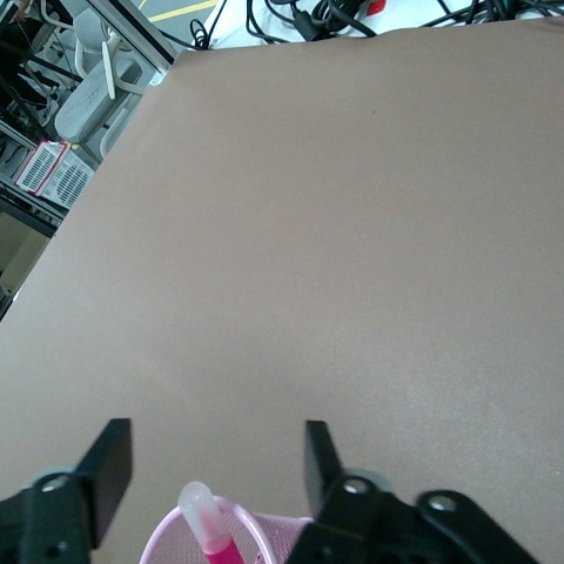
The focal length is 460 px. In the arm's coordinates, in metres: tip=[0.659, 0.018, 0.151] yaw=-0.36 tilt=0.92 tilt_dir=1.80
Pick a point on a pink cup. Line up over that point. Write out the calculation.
Pink cup: at (279, 531)
Where the gripper would land: (385, 515)
Gap right in the image ≈ -0.024 m
Gap up in the image ≈ -0.013 m
Image right, in the arm's axes = (cos(yaw), sin(yaw)) = (cos(-0.36), sin(-0.36)) = (0.936, -0.352)
Image up, in the arm's axes = (-sin(yaw), cos(yaw)) = (0.352, 0.936)
Move = gap right × image right + gap up × image up = -0.024 × (0.936, -0.352) + (-0.013) × (0.352, 0.936) = (-0.027, -0.004) m
New position = tip + move = (0.659, 0.018) + (-0.027, -0.004) = (0.632, 0.014) m
Length of the move = √((-0.027)² + (-0.004)²) = 0.027 m
Lined up already (within 0.02 m)? 0.027 ≥ 0.02, so no
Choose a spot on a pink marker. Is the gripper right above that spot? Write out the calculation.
Pink marker: at (207, 526)
Where the gripper would land: (385, 515)
Gap right in the image ≈ -0.028 m
Gap up in the image ≈ -0.016 m
Image right, in the arm's axes = (cos(yaw), sin(yaw)) = (cos(-0.36), sin(-0.36)) = (0.936, -0.352)
Image up, in the arm's axes = (-sin(yaw), cos(yaw)) = (0.352, 0.936)
Move = gap right × image right + gap up × image up = -0.028 × (0.936, -0.352) + (-0.016) × (0.352, 0.936) = (-0.032, -0.005) m
New position = tip + move = (0.659, 0.018) + (-0.032, -0.005) = (0.627, 0.013) m
Length of the move = √((-0.032)² + (-0.005)²) = 0.032 m
Lined up (within 0.02 m)? 0.032 ≥ 0.02, so no
